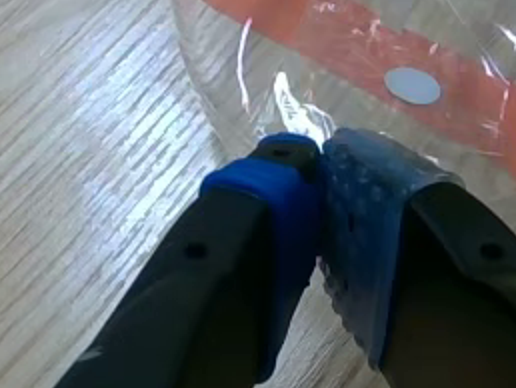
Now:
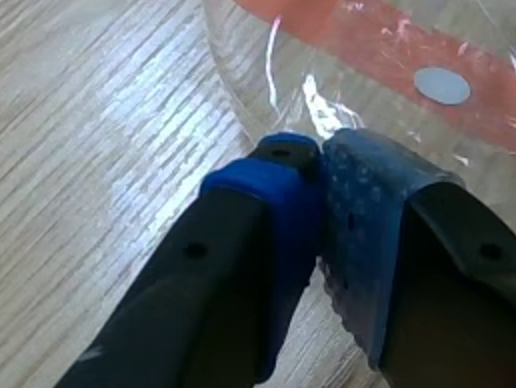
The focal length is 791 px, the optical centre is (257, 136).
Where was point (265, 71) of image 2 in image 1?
[236, 72]
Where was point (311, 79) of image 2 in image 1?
[282, 79]
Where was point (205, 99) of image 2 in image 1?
[176, 100]
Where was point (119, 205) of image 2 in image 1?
[90, 206]
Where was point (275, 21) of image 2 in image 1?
[246, 21]
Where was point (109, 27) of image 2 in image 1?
[80, 27]
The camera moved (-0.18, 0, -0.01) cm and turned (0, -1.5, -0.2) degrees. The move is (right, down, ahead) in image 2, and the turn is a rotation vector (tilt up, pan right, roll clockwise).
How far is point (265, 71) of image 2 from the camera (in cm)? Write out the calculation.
Match in image 1: (236, 72)
Lens distortion: small
Without the rotation = (236, 72) rotated by (0, 1.5, 0.2) degrees = (257, 72)
Shift in x = 257 - 265 = -8 px, too small to triangulate
Depth by eye ≈ 17.9 cm
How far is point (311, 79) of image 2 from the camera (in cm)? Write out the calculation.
Match in image 1: (282, 79)
Lens distortion: small
Without the rotation = (282, 79) rotated by (0, 1.5, 0.2) degrees = (303, 79)
Shift in x = 303 - 311 = -8 px, too small to triangulate
Depth by eye ≈ 17.6 cm
